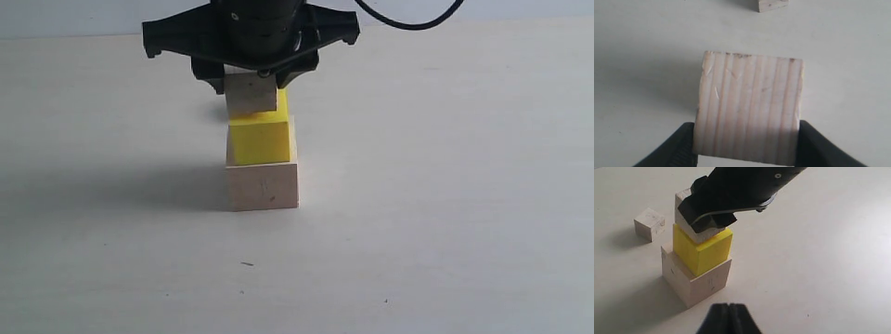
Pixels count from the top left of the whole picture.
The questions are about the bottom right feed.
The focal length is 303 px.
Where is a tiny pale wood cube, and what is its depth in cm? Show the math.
Pixel: (649, 223)
Opposite edges: (638, 235), (658, 213)
Apparent span = √((658 − 638)² + (235 − 213)²) = 30 px
Real span ≈ 5.6 cm
Depth = focal length × real span ÷ apparent span = 303 × 5.6 ÷ 30 = 56.6 cm
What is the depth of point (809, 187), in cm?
74.7
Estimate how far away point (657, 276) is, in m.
0.521
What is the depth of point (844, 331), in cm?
49.6
